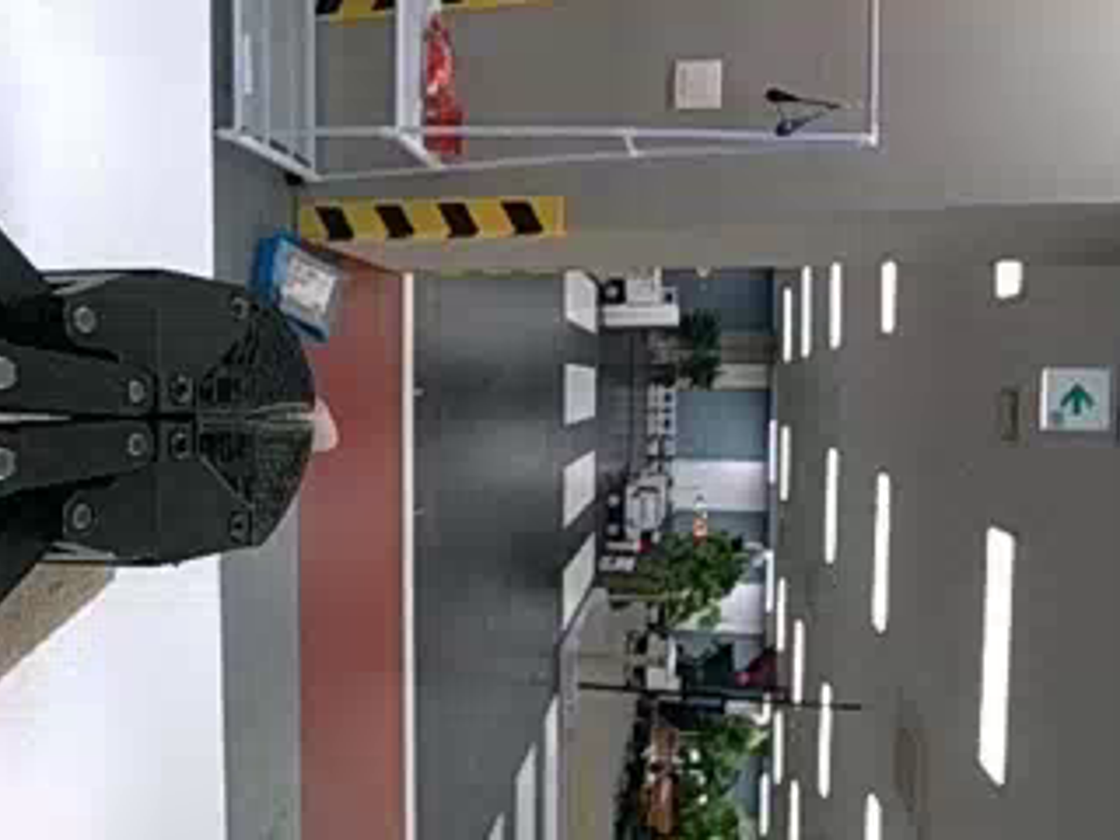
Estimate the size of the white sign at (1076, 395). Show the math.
True span: about 21.3 cm
Opposite edges: (1076, 369), (1076, 428)
Span in the image = 428 - 369 = 59 px
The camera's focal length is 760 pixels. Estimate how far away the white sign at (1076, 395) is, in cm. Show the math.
Depth = focal length * true span / span in the image = 760 * 21.3 / 59 = 274.4 cm
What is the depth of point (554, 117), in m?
2.06
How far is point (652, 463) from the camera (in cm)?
1362.8
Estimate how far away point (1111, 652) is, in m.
2.76
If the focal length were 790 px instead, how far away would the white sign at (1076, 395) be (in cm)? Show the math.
Depth = focal length * true span / span in the image = 790 * 21.3 / 59 = 285.2 cm
